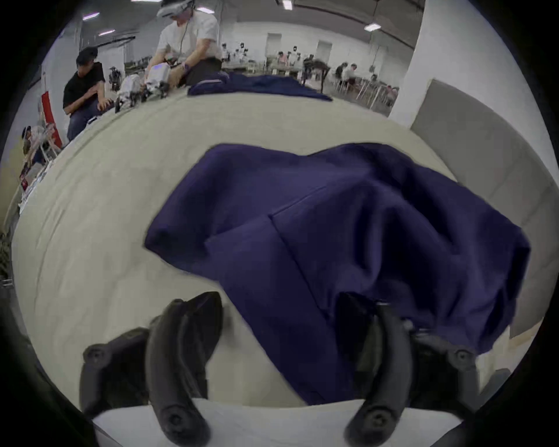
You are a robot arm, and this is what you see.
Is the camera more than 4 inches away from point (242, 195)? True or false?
True.

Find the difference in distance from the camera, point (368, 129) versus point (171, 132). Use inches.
5.5 inches farther.

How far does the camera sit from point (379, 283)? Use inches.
That's 4.7 inches.

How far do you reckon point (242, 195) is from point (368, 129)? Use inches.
Roughly 17.5 inches in a straight line.

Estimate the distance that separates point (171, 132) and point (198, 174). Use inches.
Around 8.3 inches.

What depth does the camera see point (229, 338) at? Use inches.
Roughly 3.8 inches.

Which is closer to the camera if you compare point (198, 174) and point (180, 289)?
It's point (180, 289).

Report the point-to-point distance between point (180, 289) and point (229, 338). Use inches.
Estimated: 2.1 inches.

